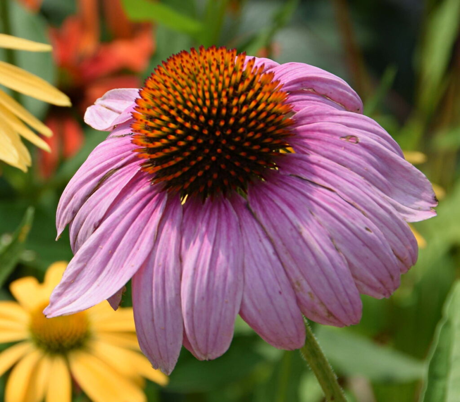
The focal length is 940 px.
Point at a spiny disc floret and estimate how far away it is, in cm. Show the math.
Position in the image: (210, 122)
Opposite edges: (134, 143), (285, 100)
Apparent size = √((285 − 134)² + (143 − 100)²) = 157 px
Actual size ≈ 3.5 cm
Distance from the camera = focal length × actual size / apparent size = 940 × 3.5 / 157 = 21.0 cm
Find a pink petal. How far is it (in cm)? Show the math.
Position in the image: (161, 294)
Opposite edges: (156, 367), (168, 202)
Apparent size = √((168 − 156)² + (367 − 202)²) = 165 px
Actual size ≈ 3.4 cm
Distance from the camera = focal length × actual size / apparent size = 940 × 3.4 / 165 = 19.4 cm
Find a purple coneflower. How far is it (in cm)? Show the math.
Position in the image: (238, 204)
Opposite edges: (59, 226), (428, 182)
Apparent size = √((428 − 59)² + (226 − 182)²) = 372 px
Actual size ≈ 7.9 cm
Distance from the camera = focal length × actual size / apparent size = 940 × 7.9 / 372 = 20.0 cm
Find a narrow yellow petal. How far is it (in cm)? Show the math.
Position in the image: (120, 339)
Opposite edges: (97, 334), (138, 343)
Apparent size = √((138 − 97)² + (343 − 334)²) = 42 px
Actual size ≈ 1.3 cm
Distance from the camera = focal length × actual size / apparent size = 940 × 1.3 / 42 = 29.1 cm
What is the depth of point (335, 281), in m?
0.186
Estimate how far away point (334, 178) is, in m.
0.196
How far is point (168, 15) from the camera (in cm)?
31.0
